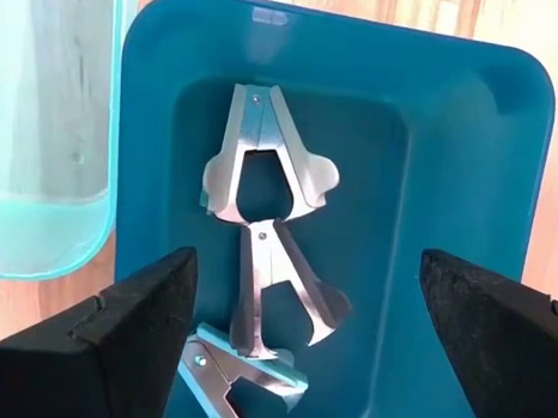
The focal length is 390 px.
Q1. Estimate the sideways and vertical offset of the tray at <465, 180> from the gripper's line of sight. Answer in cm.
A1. 6.5 right and 1.3 up

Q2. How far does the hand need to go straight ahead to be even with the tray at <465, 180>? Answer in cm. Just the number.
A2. 5.1

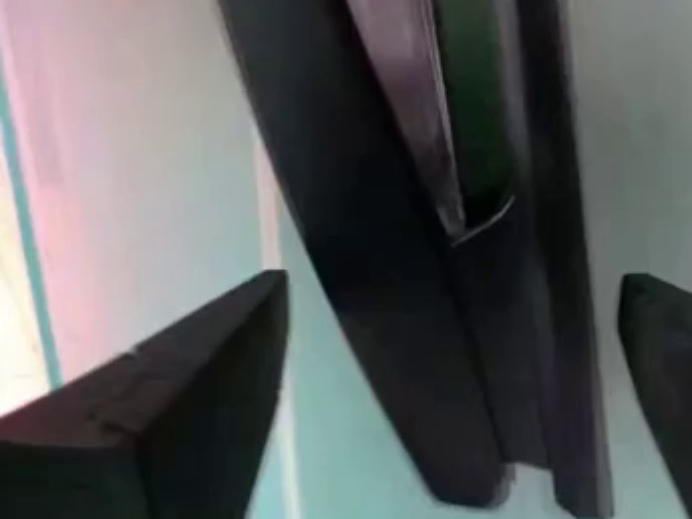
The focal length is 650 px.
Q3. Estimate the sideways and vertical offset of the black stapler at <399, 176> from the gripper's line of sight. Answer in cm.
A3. 1.1 left and 2.5 up

